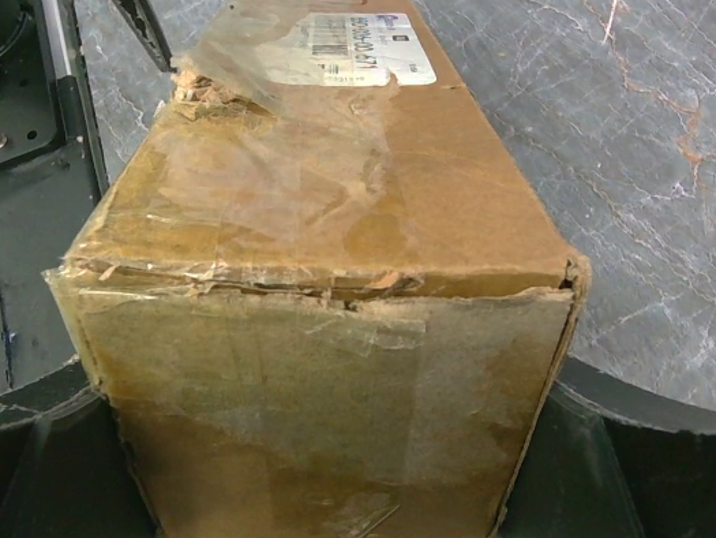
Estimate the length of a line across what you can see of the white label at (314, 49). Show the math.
Actual size ≈ 4.9 cm
Edges: (255, 49), (423, 49)
Size in pixels = 423 − 255 = 168 px
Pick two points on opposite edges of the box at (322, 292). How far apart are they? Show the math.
Actual size ≈ 8.1 cm
Edges: (120, 430), (514, 162)
Size in pixels = √((514 − 120)² + (430 − 162)²) = 477 px
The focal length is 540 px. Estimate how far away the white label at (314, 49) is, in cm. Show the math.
Depth = focal length × actual size / size in pixels = 540 × 4.9 / 168 = 15.8 cm
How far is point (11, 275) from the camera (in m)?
0.290
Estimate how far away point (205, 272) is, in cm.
6.9
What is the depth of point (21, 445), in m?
0.060
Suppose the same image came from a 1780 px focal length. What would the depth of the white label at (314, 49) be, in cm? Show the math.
Depth = focal length × actual size / size in pixels = 1780 × 4.9 / 168 = 51.9 cm
